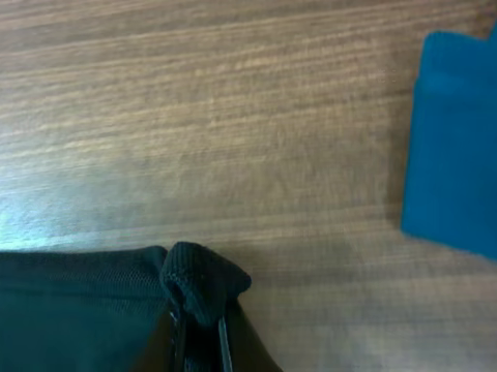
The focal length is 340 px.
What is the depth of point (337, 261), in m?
0.126
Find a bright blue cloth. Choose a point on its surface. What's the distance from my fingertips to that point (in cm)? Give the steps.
Where the fingertips would meet: at (207, 308), depth ~ 9.5 cm
Bright blue cloth: at (472, 208), depth ~ 11.6 cm
Forward = object depth - fingertip depth = 11.6 - 9.5 = 2.1 cm
Right of the fingertips ~ 9.3 cm
Down from the fingertips ~ -2.7 cm
Straight-line distance = sqrt(forward**2 + right**2 + down**2) = sqrt(2.1**2 + 9.3**2 + (-2.7)**2) = 9.9 cm
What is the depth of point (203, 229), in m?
0.136
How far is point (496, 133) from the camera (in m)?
0.119
